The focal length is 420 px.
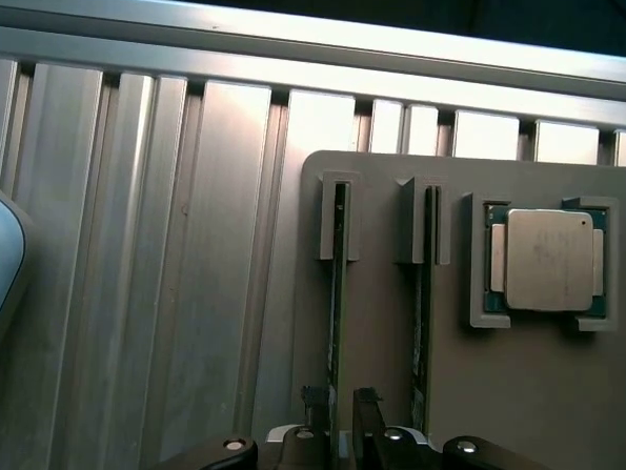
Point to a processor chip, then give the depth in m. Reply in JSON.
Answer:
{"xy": [548, 260], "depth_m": 0.171}

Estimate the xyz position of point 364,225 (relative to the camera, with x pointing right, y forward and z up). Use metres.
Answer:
(0.023, 0.187, 0.004)

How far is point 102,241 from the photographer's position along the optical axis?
194 millimetres

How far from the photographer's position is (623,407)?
0.599 feet

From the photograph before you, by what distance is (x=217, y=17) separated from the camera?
0.199m

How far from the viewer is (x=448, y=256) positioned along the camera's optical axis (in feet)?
0.530

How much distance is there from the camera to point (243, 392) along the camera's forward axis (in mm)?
189

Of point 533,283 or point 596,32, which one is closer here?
point 533,283

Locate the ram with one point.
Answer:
[338,299]

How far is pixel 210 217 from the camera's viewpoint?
0.194 metres

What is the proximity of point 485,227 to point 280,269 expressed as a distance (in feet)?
0.302

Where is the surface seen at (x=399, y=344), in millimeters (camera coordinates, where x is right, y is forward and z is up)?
(38, 182, -48)

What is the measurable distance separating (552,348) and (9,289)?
0.747ft

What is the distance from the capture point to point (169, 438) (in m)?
0.187

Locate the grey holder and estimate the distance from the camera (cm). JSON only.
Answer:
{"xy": [385, 350], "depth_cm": 18.2}

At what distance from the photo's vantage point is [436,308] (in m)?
0.183

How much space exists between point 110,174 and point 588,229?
0.215 meters

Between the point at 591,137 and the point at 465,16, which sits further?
the point at 465,16

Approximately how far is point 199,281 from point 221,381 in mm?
47

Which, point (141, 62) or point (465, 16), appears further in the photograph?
point (465, 16)
